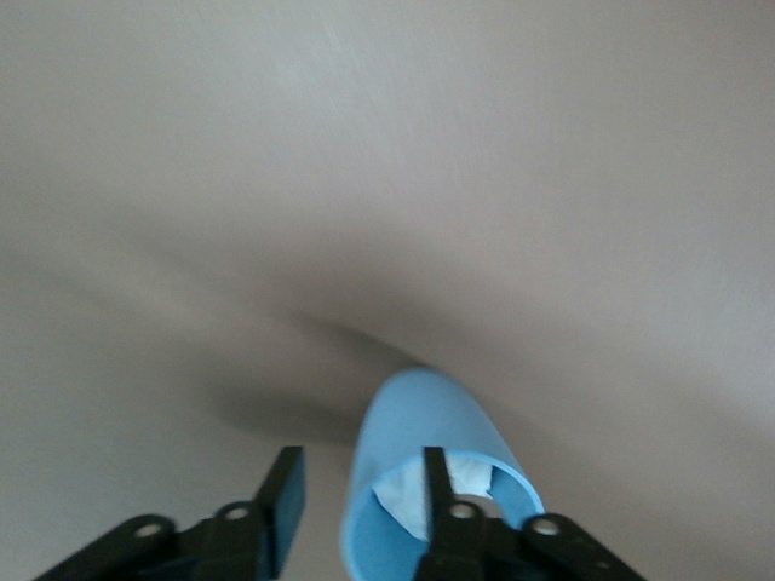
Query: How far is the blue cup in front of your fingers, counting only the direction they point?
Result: 0.050m
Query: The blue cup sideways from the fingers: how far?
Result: right 0.024m
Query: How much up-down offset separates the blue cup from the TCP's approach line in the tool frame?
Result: up 0.006m
